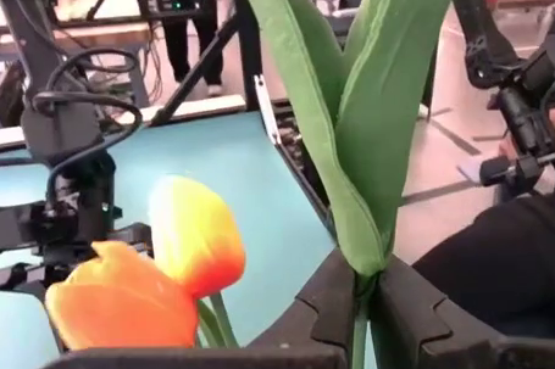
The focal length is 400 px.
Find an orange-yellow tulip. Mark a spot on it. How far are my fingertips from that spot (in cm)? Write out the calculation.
Where the fingertips would meet: pixel (361, 269), depth ≈ 11.0 cm
Orange-yellow tulip: pixel (195, 238), depth ≈ 13.5 cm
Ahead = object depth - fingertip depth = 13.5 - 11.0 = 2.5 cm
Right of the fingertips ≈ -5.4 cm
Down from the fingertips ≈ -0.6 cm
Total distance = √(ahead² + right² + down²) = √(2.5² + (-5.4)² + (-0.6)²) = 6.0 cm
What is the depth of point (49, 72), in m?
0.417
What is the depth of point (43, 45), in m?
0.422
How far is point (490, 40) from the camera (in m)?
0.600
